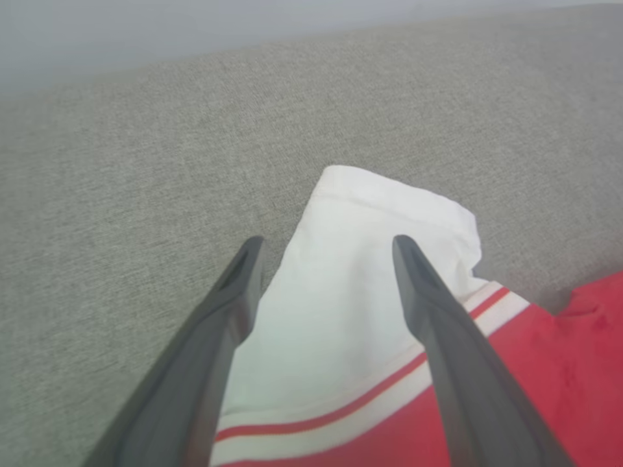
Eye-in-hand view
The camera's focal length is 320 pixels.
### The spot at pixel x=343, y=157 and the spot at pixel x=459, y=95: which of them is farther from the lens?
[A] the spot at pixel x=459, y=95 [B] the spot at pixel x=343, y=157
[A]

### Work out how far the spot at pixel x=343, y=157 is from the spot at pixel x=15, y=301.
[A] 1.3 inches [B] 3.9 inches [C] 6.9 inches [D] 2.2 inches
[C]

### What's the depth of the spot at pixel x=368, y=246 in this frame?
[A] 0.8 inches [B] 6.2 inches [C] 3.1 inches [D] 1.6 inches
[B]

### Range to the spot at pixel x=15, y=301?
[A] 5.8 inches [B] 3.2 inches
[A]

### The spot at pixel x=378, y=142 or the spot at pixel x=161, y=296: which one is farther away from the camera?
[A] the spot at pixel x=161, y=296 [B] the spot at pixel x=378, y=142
[B]

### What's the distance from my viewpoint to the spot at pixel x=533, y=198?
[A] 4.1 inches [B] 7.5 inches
[B]

